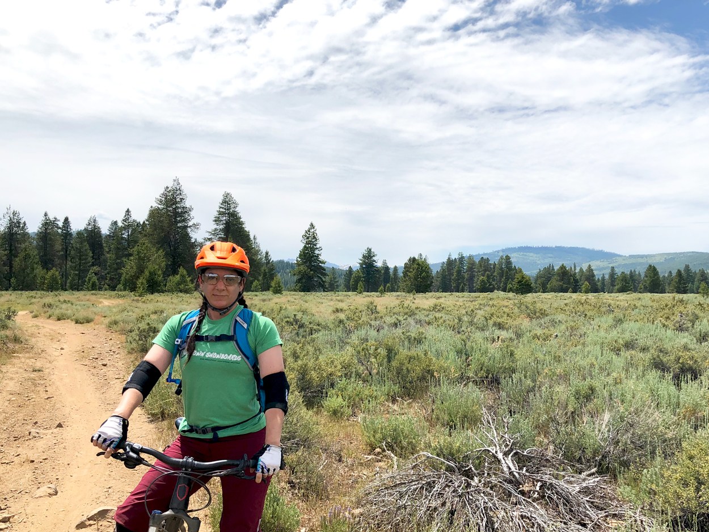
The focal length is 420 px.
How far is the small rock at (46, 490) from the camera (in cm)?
484.8
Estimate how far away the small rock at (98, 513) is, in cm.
440.6
